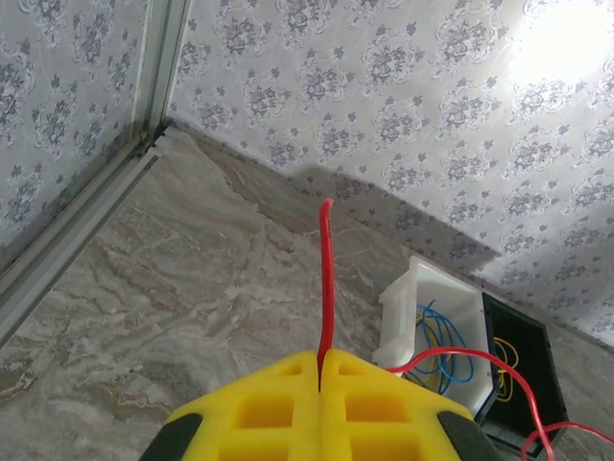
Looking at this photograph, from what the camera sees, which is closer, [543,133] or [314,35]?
[314,35]

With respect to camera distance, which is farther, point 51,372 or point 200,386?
point 200,386

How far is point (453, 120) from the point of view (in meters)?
0.489

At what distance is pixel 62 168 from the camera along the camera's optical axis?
0.413 m

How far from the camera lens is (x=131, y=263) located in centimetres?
41.1

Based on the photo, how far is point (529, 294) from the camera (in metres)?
0.696

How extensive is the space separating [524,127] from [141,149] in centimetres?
51.3

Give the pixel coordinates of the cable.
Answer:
[326,279]

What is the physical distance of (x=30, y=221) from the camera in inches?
15.68

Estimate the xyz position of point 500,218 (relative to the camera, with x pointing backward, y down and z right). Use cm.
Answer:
(-58.5, -2.0, 29.5)

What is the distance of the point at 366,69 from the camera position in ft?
1.524

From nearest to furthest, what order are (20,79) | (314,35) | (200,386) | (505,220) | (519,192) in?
(20,79), (200,386), (314,35), (519,192), (505,220)

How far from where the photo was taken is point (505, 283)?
2.261 ft

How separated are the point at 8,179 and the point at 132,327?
0.174 m

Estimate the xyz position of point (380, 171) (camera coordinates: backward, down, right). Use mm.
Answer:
(-567, -90, 103)

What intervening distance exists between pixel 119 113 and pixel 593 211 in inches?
26.72

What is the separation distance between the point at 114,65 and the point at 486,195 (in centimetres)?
52.0

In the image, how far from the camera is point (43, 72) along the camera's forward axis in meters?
0.304
